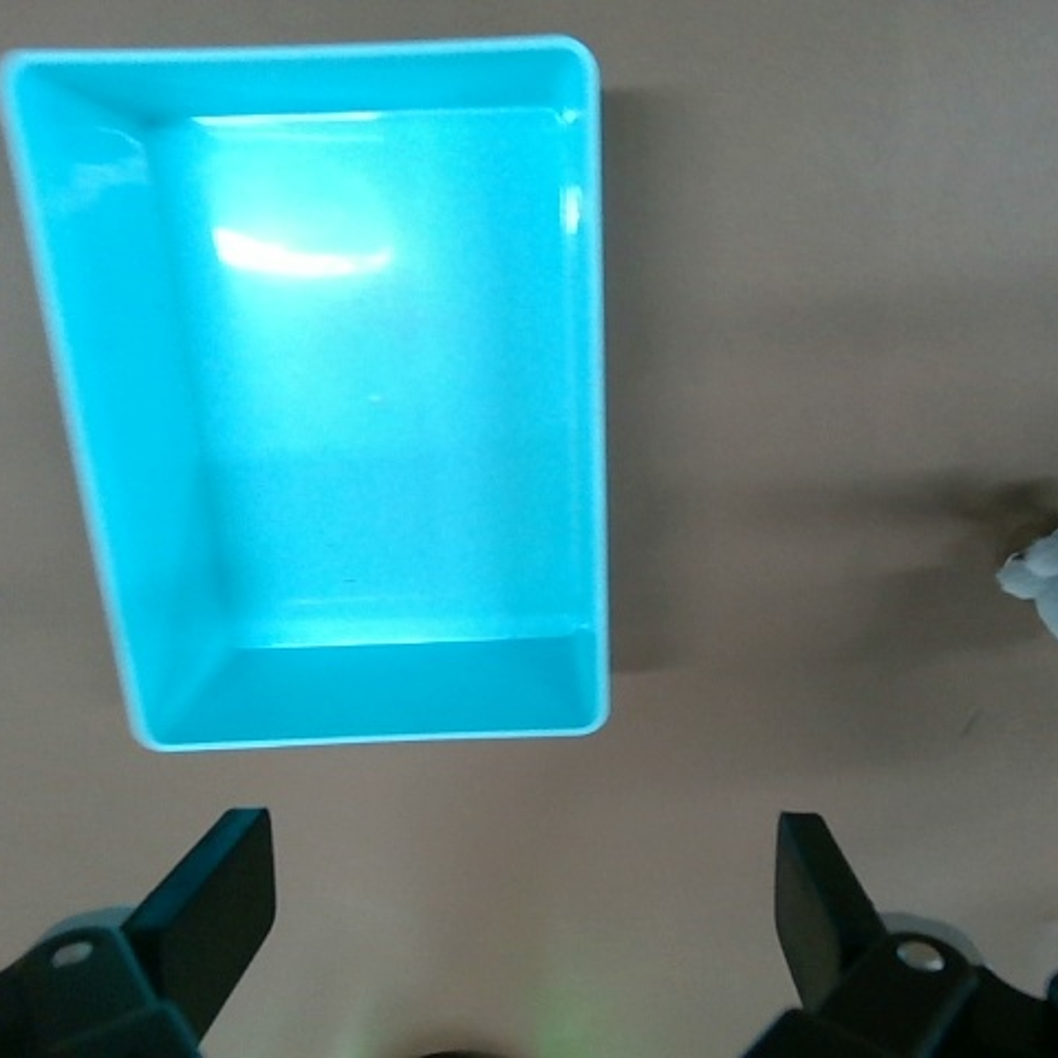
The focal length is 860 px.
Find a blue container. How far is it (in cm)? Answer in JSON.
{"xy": [318, 258], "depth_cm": 45.6}
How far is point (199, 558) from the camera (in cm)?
48.9
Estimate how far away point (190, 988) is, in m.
0.120
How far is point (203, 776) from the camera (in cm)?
55.3
